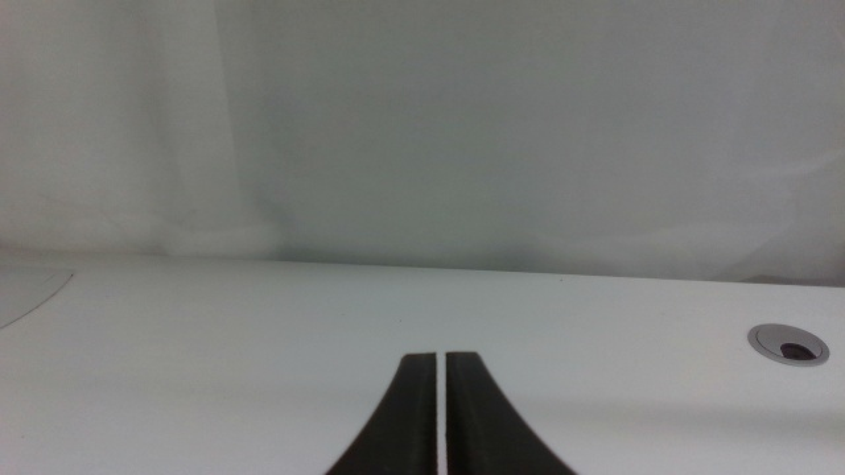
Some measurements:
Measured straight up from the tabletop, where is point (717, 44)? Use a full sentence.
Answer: Relative to the tabletop, the height of point (717, 44) is 0.213 metres.
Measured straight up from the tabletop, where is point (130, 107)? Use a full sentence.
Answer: Measured up from the tabletop, point (130, 107) is at 0.153 metres.
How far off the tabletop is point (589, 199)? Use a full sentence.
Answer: Measured up from the tabletop, point (589, 199) is at 0.070 metres.
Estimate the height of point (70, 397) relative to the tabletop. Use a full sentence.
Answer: Measured up from the tabletop, point (70, 397) is at 0.000 metres.
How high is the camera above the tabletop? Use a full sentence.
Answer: The camera is 0.272 metres above the tabletop.
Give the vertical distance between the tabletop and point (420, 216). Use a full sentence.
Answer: Relative to the tabletop, the height of point (420, 216) is 0.047 metres.
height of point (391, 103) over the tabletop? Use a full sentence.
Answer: Measured up from the tabletop, point (391, 103) is at 0.160 metres.
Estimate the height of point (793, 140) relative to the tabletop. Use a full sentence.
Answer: Relative to the tabletop, the height of point (793, 140) is 0.131 metres.
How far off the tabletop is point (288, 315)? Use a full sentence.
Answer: Point (288, 315) is 0.000 metres above the tabletop.
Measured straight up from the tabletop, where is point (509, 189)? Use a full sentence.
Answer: Measured up from the tabletop, point (509, 189) is at 0.079 metres.
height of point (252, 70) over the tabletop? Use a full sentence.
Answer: Point (252, 70) is 0.188 metres above the tabletop.
